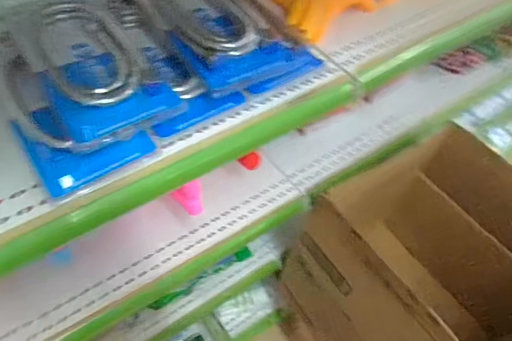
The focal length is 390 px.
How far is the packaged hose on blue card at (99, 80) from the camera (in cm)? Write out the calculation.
Edge pixels: (61, 0), (128, 128)
Real size ≈ 18.8 cm
Size in the image = √((128 - 61)² + (128 - 0)²) = 144 px
Distance from the camera = focal length × real size / size in the image = 390 × 18.8 / 144 = 50.9 cm
